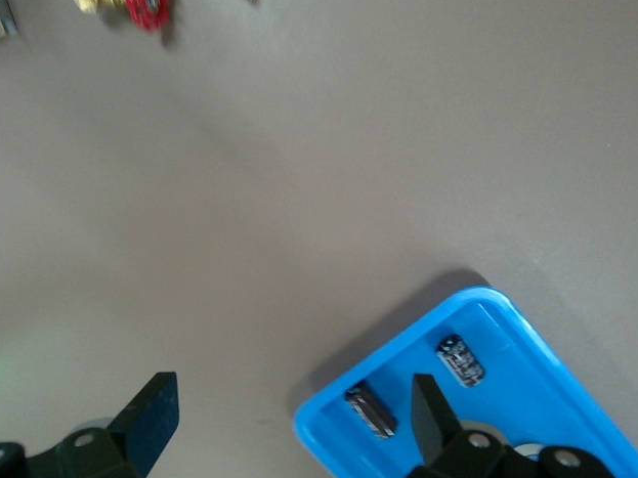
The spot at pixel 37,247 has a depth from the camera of 43.8 cm.
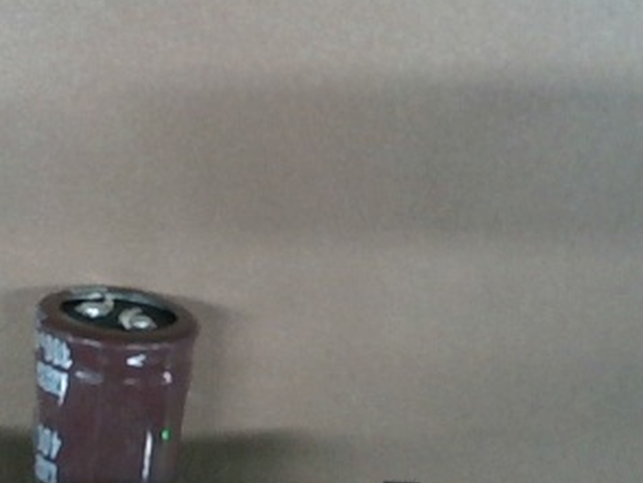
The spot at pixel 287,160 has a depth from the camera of 16.4 cm.
